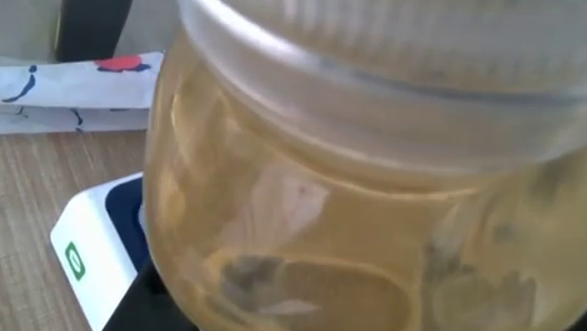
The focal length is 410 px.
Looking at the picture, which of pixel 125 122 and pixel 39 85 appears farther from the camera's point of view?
pixel 125 122

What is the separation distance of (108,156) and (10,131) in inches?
2.06

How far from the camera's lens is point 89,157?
253 mm

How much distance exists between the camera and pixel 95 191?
0.613 ft

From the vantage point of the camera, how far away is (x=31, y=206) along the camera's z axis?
0.722ft

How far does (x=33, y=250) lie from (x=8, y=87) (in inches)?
3.24

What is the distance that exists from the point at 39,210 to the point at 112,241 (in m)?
0.072

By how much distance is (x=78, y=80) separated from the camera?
0.659ft

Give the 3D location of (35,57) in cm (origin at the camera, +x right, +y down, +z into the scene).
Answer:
(-16.3, -6.8, 26.6)

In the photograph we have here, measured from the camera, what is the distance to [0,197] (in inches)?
8.42

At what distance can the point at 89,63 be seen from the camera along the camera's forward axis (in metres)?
0.212

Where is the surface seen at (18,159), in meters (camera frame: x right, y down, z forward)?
(-0.152, -0.003, 0.229)

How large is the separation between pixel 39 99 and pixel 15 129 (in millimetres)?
49

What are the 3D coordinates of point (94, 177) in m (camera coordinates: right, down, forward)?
(-0.120, 0.007, 0.248)

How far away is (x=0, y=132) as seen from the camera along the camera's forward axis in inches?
8.87

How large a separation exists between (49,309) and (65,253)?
0.030 metres

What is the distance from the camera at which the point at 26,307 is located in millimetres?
194

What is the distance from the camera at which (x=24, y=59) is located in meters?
0.260

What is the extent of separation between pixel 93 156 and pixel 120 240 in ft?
0.315
